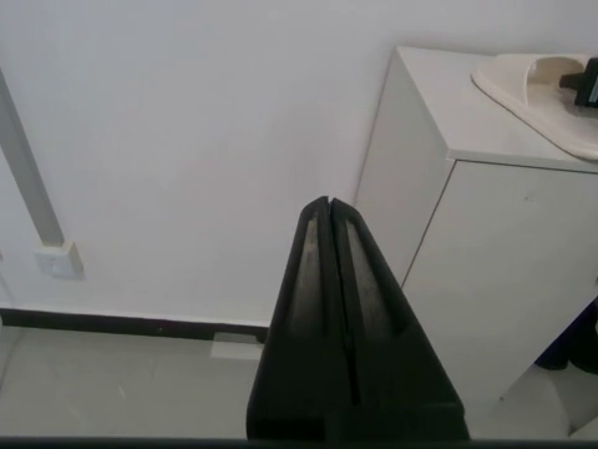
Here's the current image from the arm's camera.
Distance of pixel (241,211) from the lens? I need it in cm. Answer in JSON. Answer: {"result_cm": 79.9}
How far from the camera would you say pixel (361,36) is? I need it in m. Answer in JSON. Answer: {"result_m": 0.600}
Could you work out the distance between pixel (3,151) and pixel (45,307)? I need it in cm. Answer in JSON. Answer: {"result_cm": 46.0}
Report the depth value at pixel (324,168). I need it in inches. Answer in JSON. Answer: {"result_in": 29.0}
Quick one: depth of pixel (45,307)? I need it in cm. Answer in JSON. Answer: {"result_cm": 98.3}
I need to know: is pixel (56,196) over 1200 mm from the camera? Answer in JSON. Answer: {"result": false}
